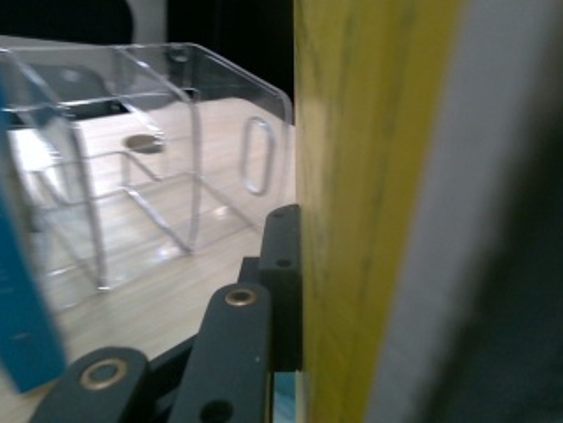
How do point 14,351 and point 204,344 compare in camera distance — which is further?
point 14,351

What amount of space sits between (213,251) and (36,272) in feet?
0.588

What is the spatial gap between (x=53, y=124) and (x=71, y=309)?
132 mm

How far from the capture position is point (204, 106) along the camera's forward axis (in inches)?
15.84

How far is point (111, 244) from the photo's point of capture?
34.2 cm

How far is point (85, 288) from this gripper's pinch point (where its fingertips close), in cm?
25.4

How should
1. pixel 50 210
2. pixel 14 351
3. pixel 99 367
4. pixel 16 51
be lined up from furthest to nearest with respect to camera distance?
pixel 50 210 → pixel 16 51 → pixel 14 351 → pixel 99 367

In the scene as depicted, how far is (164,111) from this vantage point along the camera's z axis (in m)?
0.306

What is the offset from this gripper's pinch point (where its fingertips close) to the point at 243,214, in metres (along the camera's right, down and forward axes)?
(-0.054, -0.005, 0.306)

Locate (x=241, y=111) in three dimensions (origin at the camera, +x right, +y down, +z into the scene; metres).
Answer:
(-0.037, -0.094, 0.363)

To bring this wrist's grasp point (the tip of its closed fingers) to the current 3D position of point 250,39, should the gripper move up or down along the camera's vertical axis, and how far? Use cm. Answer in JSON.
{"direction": "up", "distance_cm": 58.8}

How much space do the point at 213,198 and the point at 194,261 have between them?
0.104 m

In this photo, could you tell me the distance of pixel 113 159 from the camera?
17.62 inches

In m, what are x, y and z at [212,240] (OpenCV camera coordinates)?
(-0.067, 0.028, 0.374)

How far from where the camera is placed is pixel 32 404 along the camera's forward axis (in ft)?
0.745

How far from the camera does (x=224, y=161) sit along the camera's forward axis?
41.0cm

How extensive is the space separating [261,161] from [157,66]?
13.6 cm

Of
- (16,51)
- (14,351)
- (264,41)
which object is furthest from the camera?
(264,41)

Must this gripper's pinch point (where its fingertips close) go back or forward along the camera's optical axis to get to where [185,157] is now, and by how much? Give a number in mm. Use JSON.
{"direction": "forward", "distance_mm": 194}

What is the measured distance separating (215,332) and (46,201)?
36.2 cm

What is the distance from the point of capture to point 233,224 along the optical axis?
1.315 feet

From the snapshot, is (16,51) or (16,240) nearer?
(16,240)

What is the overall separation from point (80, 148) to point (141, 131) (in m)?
0.301

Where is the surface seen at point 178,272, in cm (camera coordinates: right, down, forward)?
(-8.9, 5.3, 33.2)

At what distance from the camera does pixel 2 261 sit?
0.178 m

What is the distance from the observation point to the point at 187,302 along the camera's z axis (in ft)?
1.017

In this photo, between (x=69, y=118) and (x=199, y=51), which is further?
(x=199, y=51)
